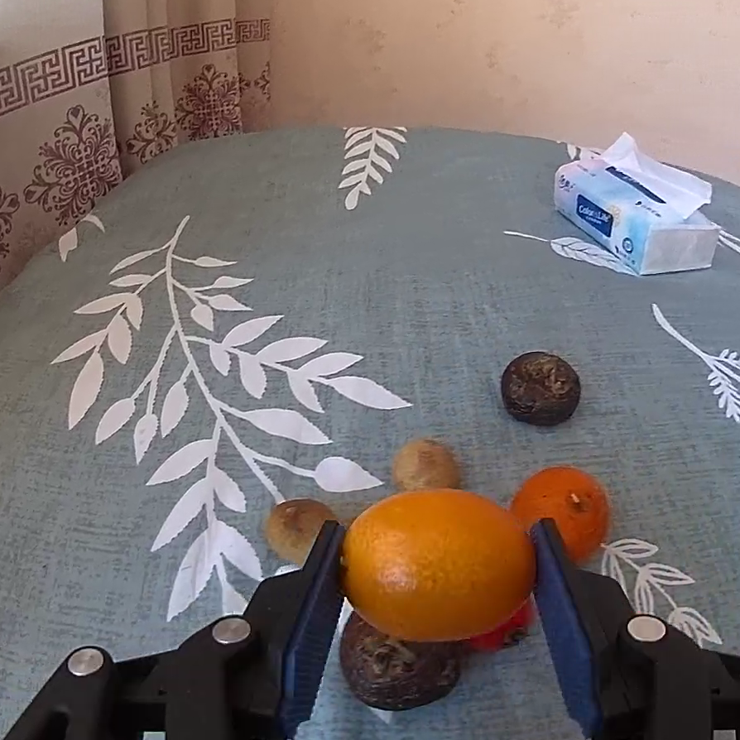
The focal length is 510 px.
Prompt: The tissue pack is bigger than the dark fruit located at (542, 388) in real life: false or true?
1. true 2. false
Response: 1.

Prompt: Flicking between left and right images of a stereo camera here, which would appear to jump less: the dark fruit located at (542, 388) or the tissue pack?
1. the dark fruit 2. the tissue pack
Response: 2.

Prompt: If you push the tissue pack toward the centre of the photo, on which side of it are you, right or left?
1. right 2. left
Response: 1.

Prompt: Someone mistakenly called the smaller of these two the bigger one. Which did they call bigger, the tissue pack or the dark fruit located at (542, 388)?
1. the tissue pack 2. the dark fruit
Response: 2.

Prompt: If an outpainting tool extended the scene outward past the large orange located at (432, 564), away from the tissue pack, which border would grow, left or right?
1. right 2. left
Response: 2.

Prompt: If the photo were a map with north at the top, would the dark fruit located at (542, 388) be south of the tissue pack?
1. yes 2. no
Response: 1.

